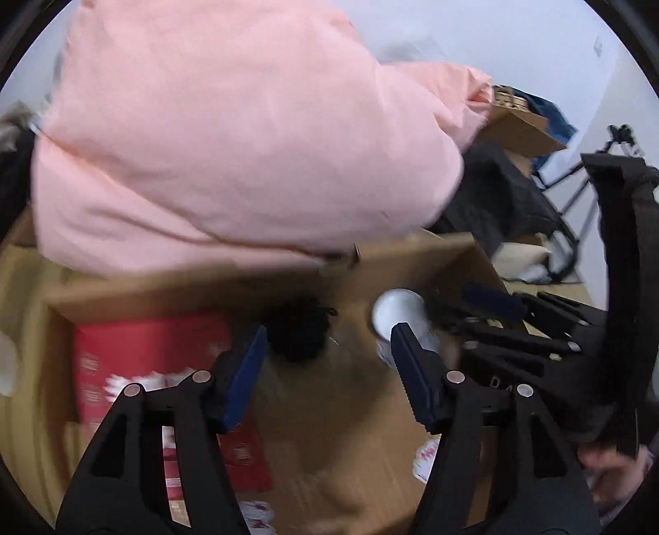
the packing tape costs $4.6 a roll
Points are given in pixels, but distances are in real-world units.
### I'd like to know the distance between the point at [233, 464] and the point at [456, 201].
0.311 meters

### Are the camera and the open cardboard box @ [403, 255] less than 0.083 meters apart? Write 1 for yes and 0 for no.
0

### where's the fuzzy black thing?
it's inside the cardboard box, next to the flat red item.

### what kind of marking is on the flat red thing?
white printed shapes

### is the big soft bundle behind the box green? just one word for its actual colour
pink

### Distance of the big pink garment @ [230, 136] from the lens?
0.093 meters

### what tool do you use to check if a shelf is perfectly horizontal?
a spirit level

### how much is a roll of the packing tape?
a roll of the packing tape costs $4.6.

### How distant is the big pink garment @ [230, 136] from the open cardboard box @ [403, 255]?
0.134 meters

